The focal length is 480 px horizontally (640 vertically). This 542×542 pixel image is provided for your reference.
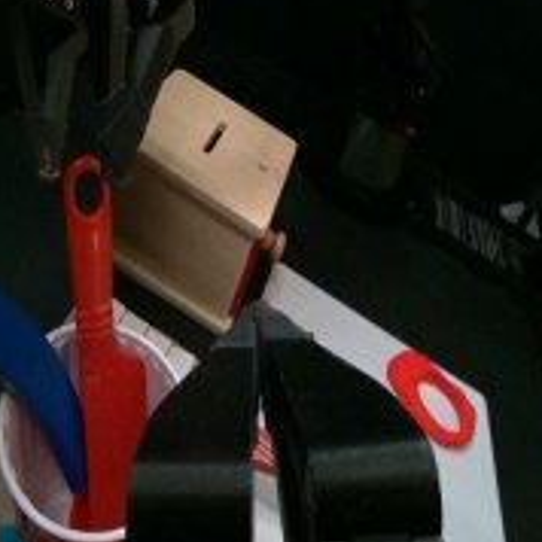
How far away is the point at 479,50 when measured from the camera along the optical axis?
88.5cm

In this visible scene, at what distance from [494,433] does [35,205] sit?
0.553m

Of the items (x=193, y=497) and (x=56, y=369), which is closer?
(x=193, y=497)

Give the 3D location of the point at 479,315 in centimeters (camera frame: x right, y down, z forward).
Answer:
(30.3, 4.8, 72.1)

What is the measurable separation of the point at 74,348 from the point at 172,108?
25.5cm

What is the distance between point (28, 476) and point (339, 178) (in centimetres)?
58.7

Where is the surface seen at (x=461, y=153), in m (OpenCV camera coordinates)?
(0.375, -0.175, 0.969)

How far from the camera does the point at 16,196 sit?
47.7 cm

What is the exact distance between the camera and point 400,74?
2.381 feet

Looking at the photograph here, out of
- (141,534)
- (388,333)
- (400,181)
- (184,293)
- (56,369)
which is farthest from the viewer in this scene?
(400,181)

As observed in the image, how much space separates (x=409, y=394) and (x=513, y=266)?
0.445m

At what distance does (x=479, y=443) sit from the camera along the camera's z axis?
0.552m

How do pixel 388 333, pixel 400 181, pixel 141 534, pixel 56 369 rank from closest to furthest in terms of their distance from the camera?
pixel 141 534 → pixel 56 369 → pixel 388 333 → pixel 400 181

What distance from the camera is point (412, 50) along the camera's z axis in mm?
693

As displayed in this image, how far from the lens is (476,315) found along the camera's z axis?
0.718 metres

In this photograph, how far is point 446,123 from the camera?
3.119ft

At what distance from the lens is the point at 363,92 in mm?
763

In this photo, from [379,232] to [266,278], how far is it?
9.93 inches

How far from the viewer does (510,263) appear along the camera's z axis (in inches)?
34.62

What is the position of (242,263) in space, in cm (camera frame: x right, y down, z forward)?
(-2.7, -0.5, 43.6)

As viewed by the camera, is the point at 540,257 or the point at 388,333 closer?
the point at 388,333

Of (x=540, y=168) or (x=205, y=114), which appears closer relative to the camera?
(x=205, y=114)

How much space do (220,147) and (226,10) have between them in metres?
0.571
